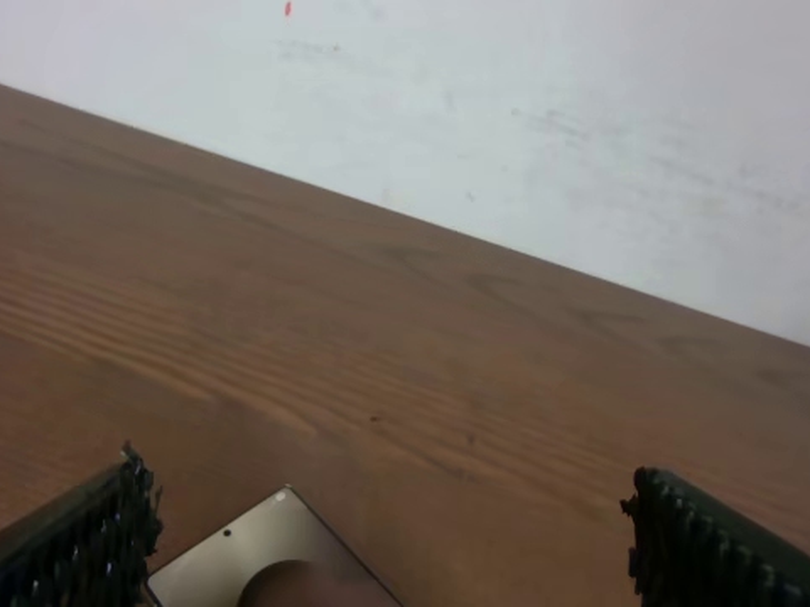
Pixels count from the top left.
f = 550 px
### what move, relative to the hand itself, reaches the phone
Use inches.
2.3 inches to the left, 5.4 inches down, 3.8 inches forward

